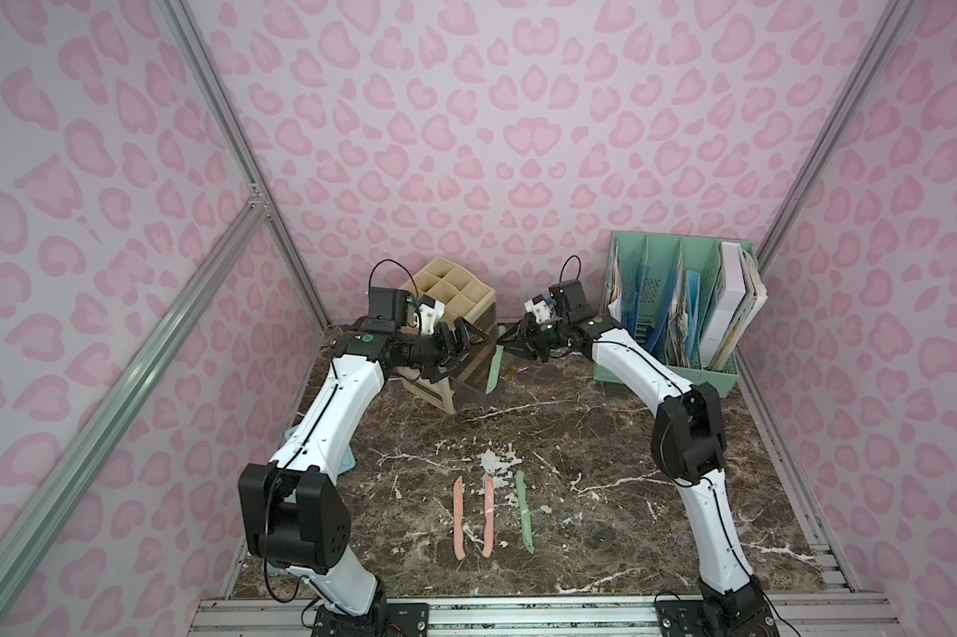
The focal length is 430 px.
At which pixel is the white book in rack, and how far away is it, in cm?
(741, 293), 91.8 cm
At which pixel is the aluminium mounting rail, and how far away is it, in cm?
(222, 627), 75.9 cm
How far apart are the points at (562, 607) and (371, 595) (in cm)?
35.2
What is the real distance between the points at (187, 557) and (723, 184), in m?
1.315
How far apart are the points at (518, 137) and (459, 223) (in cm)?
24.6
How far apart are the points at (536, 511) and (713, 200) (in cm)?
81.4
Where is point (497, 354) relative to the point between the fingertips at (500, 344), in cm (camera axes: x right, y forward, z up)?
-0.5, -0.8, -2.2
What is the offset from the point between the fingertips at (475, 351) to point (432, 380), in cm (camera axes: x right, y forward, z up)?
-7.8, -2.1, -5.4
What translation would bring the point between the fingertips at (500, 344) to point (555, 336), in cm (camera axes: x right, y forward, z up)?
11.1, -10.0, 1.2
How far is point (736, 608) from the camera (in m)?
0.644
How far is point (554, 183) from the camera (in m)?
0.970
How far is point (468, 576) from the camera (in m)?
0.806
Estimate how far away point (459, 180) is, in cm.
96.5
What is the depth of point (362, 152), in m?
0.911
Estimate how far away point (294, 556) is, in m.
0.466
